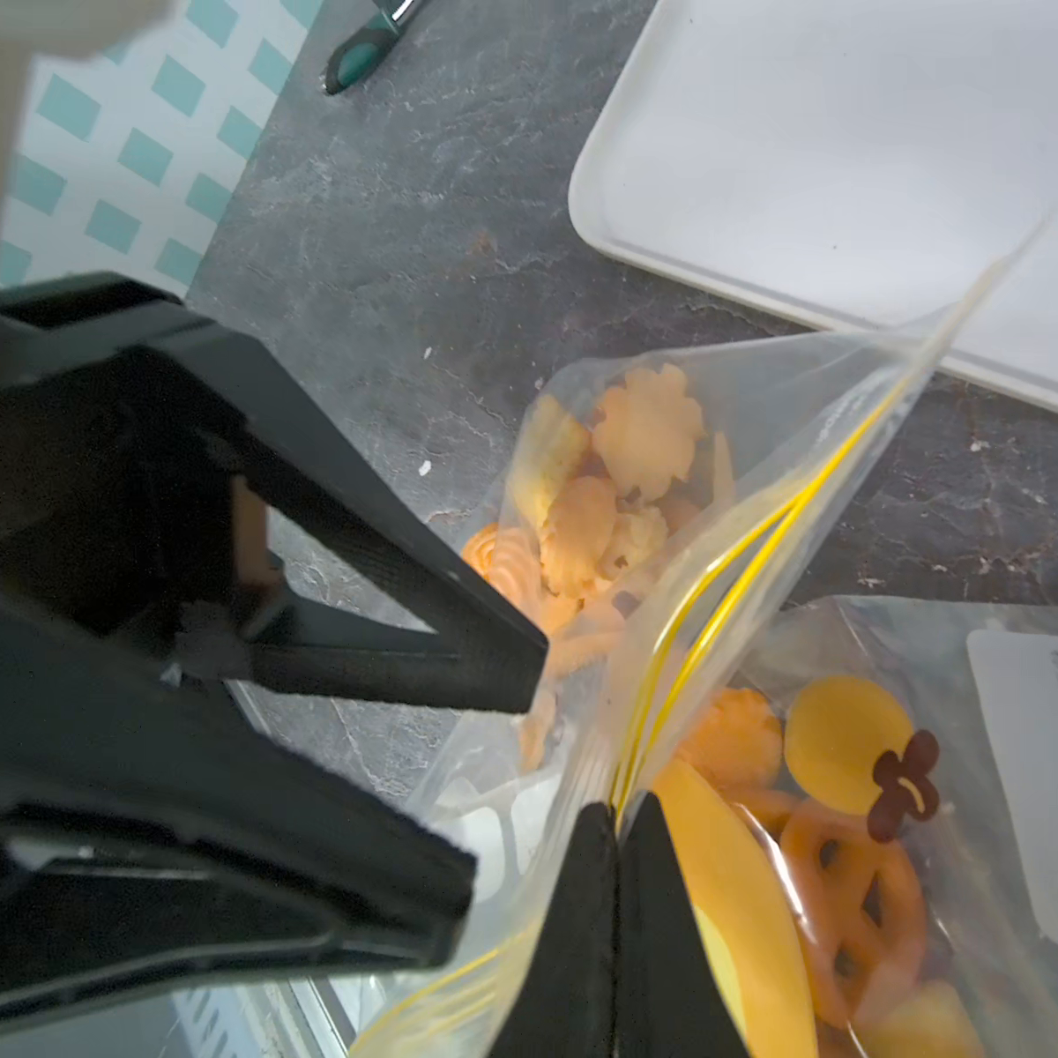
(1) If every pixel's y were replaced by height minus y, which side would the white tray at [822, 156] land on, left or right?
Solution: right
(2) If you stood in front of the camera looking at it, would the bag at [692, 460] be on your right?
Solution: no
(3) Hit the bag at [692, 460] sideways toward the farthest side edge of the frame. Which way is that, right or left?
Solution: left
